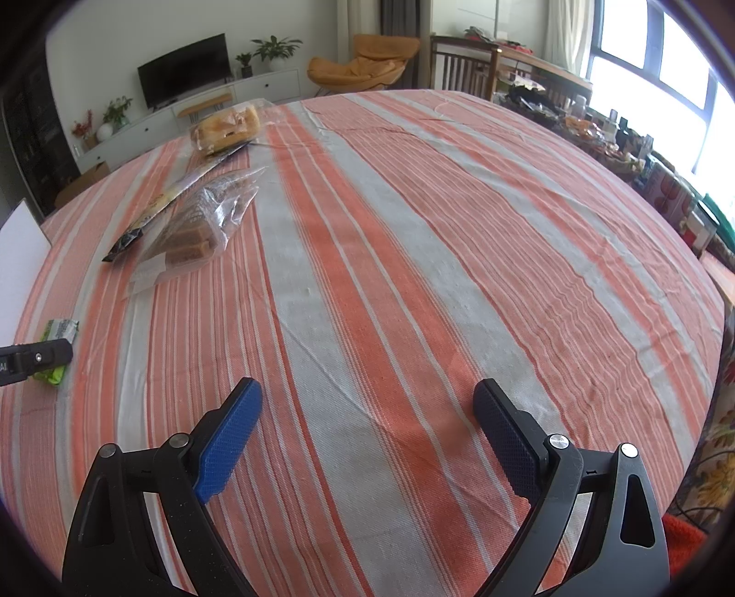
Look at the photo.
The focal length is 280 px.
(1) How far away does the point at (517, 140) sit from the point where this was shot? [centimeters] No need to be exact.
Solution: approx. 31 centimeters
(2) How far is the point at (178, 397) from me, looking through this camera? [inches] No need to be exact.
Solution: approx. 4 inches
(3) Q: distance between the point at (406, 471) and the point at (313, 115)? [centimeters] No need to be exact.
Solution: approx. 45 centimeters
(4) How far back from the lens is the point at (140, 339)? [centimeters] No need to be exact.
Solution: approx. 13 centimeters
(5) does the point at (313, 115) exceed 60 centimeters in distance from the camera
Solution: no
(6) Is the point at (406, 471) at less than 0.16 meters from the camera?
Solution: yes
